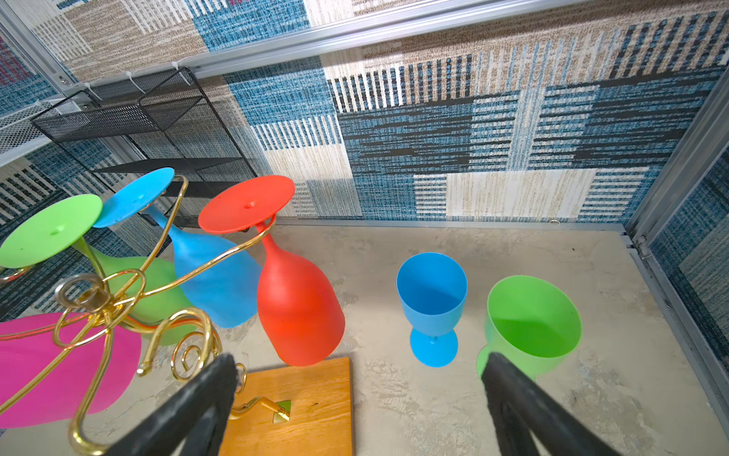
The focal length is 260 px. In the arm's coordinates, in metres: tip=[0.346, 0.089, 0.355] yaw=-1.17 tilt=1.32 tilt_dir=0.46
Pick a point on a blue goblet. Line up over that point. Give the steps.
Blue goblet: at (431, 277)
Going straight down, the gripper lands: below the image
Gap right in the image ~ 0.057 m
Gap up in the image ~ 0.183 m
Image right, in the arm's axes = (cos(yaw), sin(yaw)) = (cos(-1.17), sin(-1.17)) = (0.390, -0.921)
Image up, in the arm's axes = (-sin(yaw), cos(yaw)) = (0.921, 0.390)
Move = gap right * image right + gap up * image up = 0.057 * (0.390, -0.921) + 0.183 * (0.921, 0.390) = (0.191, 0.019) m
Target = tip + move = (0.346, 0.089) + (0.191, 0.019) = (0.537, 0.108) m
Length of the move = sqrt(0.191**2 + 0.019**2) = 0.192 m
Lined up already (within 0.02 m)? 0.192 >= 0.02, so no
